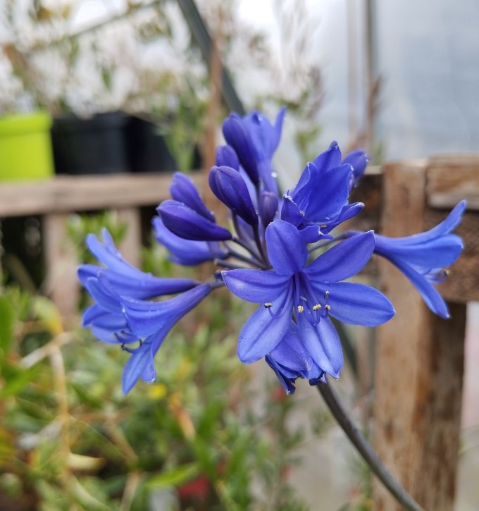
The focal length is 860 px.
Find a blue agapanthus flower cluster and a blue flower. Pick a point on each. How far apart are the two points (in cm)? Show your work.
Blue agapanthus flower cluster: at (265, 261), depth ≈ 32.5 cm
Blue flower: at (306, 296), depth ≈ 31.4 cm
Gap across the image ≈ 1.9 cm
Depth gap = 32.5 - 31.4 = 1.1 cm
Distance = √(gap across the image² + depth gap²) = √(1.9² + 1.1²) = 2.2 cm
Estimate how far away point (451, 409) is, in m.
0.40
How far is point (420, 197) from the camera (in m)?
0.38
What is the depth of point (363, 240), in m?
0.29
